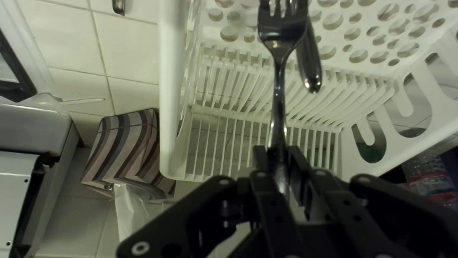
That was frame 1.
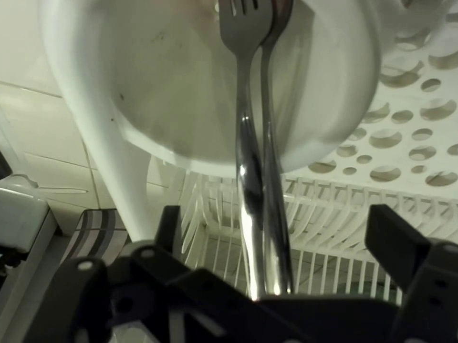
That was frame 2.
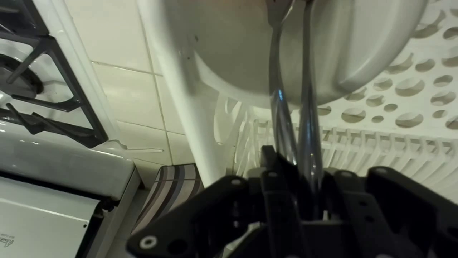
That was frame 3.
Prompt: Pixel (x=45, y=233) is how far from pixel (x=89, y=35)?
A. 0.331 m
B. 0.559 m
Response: A. 0.331 m

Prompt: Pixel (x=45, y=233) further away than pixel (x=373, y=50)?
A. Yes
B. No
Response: A. Yes

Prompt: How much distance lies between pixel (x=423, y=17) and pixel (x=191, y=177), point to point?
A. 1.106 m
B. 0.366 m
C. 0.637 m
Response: B. 0.366 m

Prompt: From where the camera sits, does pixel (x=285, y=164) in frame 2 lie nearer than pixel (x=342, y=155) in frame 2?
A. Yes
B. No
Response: A. Yes

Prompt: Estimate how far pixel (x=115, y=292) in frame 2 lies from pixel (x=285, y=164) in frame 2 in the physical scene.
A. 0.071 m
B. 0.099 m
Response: B. 0.099 m

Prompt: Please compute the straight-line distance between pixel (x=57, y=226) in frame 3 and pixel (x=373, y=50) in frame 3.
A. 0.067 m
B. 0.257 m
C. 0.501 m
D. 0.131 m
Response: C. 0.501 m

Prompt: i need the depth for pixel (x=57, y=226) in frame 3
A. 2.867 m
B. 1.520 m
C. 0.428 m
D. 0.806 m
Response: C. 0.428 m

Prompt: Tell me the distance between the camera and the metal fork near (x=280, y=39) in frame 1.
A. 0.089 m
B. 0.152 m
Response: B. 0.152 m

